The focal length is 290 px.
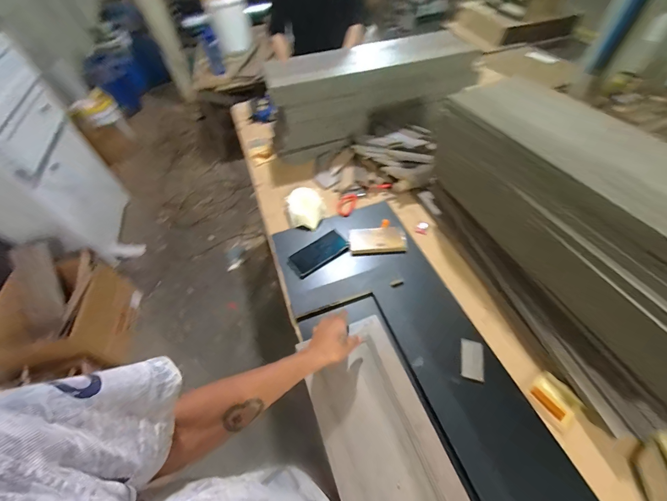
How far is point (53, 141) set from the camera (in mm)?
1407

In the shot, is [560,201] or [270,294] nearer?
[560,201]

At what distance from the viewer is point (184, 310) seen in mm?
1595

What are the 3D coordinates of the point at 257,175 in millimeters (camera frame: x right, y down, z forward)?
(-261, -258, 983)

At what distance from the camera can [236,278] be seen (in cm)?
170.4

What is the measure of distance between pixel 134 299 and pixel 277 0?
1.536 m

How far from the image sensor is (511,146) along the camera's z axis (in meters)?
0.575

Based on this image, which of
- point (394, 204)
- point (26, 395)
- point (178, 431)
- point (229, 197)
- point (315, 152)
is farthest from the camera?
point (229, 197)

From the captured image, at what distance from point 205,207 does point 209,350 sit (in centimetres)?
95.7

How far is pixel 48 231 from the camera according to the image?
1.743 m

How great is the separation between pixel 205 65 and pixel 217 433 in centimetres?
218.6

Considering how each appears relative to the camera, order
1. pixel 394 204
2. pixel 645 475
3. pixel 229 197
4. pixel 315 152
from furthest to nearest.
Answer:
pixel 229 197, pixel 315 152, pixel 394 204, pixel 645 475

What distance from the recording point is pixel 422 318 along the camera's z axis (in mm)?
656

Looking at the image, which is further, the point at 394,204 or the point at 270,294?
the point at 270,294

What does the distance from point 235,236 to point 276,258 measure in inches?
47.21

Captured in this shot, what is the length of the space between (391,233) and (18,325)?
5.363ft

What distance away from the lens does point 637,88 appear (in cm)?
188.7

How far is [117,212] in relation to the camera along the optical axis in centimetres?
227.0

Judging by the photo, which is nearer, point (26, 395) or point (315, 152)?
point (26, 395)

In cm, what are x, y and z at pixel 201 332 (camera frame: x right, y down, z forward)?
(-71.9, 44.6, 156.7)

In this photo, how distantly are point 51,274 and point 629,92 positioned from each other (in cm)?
348.7

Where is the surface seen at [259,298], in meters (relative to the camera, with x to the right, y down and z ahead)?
(-0.410, 0.270, 1.603)

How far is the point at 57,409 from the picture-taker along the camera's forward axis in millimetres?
208
